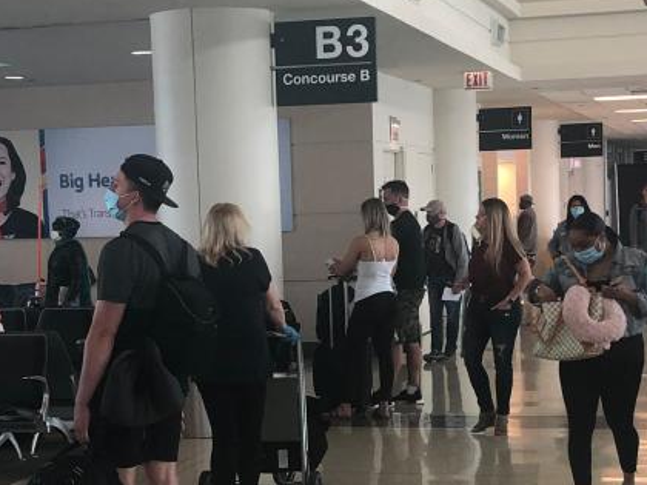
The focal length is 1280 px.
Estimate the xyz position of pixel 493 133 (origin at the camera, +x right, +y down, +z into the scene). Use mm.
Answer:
(2606, -1676, 19532)

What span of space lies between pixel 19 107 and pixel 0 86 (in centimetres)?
32

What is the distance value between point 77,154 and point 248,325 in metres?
9.45

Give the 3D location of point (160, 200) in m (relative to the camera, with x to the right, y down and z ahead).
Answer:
(-0.63, -0.16, 4.95)

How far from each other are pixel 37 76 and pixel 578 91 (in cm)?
841

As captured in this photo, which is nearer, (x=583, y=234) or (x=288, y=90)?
(x=583, y=234)

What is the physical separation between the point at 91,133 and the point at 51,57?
118 inches

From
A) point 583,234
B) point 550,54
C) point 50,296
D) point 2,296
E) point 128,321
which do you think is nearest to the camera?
point 128,321

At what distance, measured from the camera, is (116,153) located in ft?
49.1

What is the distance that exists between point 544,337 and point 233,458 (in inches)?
64.7

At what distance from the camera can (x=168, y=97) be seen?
8.99 metres

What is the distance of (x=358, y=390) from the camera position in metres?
9.46

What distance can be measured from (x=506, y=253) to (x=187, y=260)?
13.8 feet

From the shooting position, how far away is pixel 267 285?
240 inches

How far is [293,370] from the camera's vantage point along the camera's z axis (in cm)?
731

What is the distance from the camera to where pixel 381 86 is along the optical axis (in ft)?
45.6

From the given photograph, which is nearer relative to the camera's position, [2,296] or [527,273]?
[527,273]

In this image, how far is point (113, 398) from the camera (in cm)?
465

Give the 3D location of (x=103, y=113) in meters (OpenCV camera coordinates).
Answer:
(-2.57, -1.52, 14.93)

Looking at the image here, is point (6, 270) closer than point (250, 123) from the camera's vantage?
No

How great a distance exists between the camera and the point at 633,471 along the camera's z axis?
664 centimetres

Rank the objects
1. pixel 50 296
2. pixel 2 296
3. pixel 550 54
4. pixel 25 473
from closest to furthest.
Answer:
pixel 25 473
pixel 50 296
pixel 2 296
pixel 550 54

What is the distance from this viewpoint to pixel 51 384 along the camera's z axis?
882 cm
